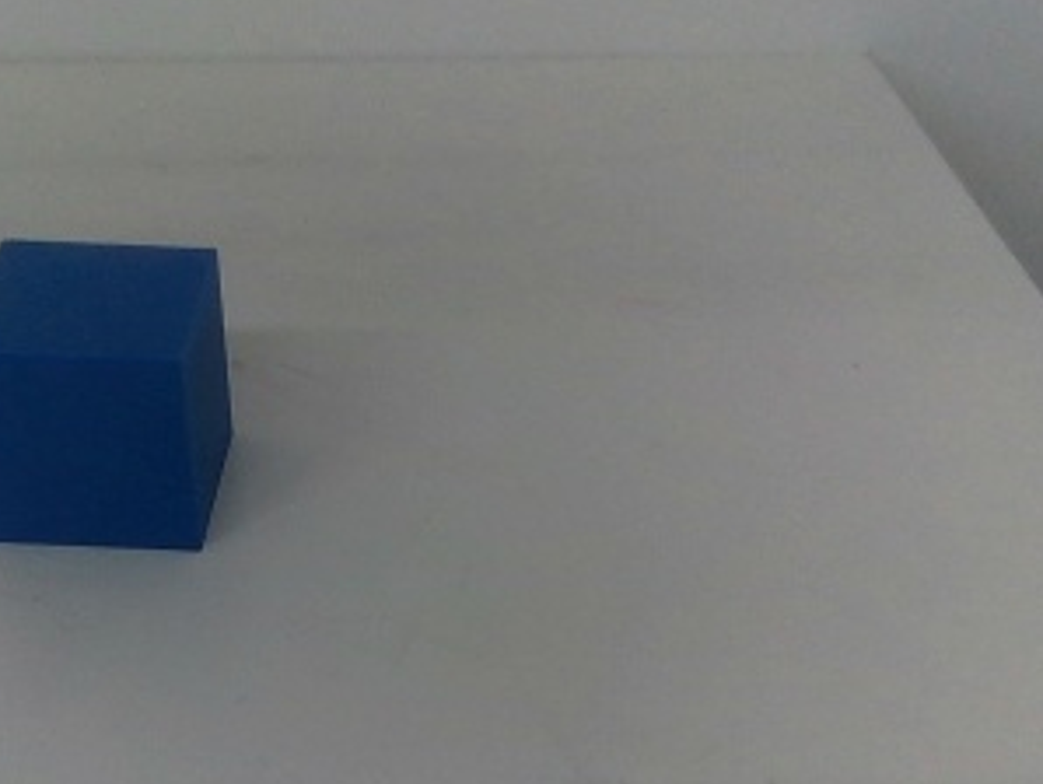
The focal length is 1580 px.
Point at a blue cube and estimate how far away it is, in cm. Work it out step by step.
Location: (85, 351)
Edge pixels: (87, 246), (87, 544)
Span in the image = 544 − 246 = 298 px
True span ≈ 6.9 cm
Distance = focal length × true span ÷ span in the image = 1580 × 6.9 ÷ 298 = 36.6 cm
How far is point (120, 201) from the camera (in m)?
0.515
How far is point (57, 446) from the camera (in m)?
0.350
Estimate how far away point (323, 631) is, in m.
0.346
